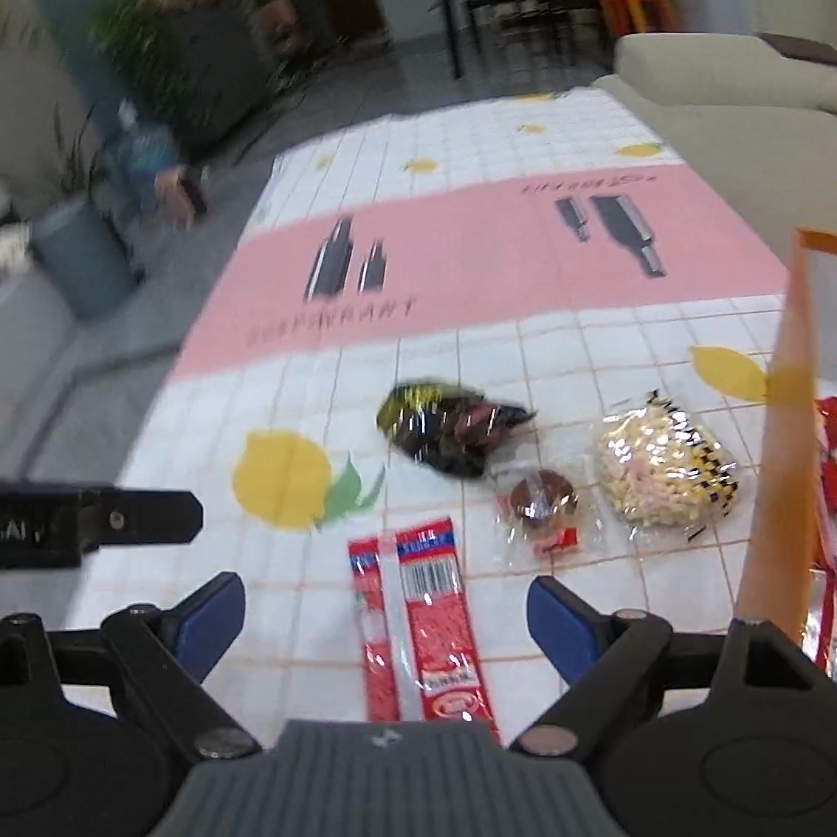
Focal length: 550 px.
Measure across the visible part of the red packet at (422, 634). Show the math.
Actual size ~ 5.6 cm
Opposite edges: (364, 647), (470, 624)
Size in pixels = sqrt((470 - 364)**2 + (647 - 624)**2) = 108 px
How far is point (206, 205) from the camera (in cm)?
200.0
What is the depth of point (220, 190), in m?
2.246
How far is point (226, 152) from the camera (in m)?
2.769
